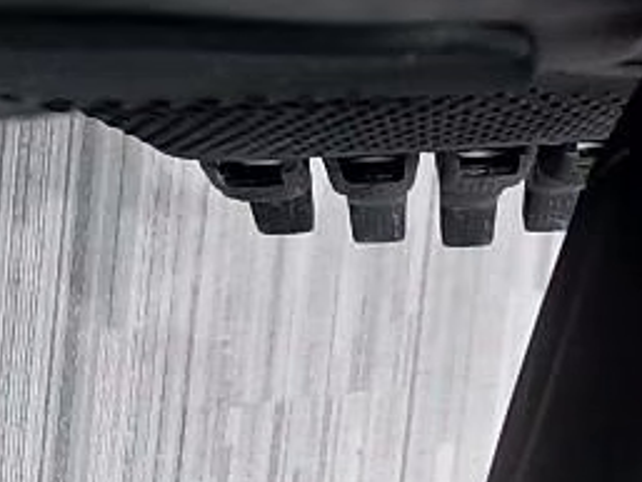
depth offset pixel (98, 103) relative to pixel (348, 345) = -87.7 cm.
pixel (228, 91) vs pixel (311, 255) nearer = Pixel (228, 91).
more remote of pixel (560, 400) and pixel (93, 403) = Pixel (93, 403).
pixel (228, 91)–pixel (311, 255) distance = 81.4 cm.
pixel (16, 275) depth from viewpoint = 67.2 cm.
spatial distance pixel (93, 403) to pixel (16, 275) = 14.8 cm.
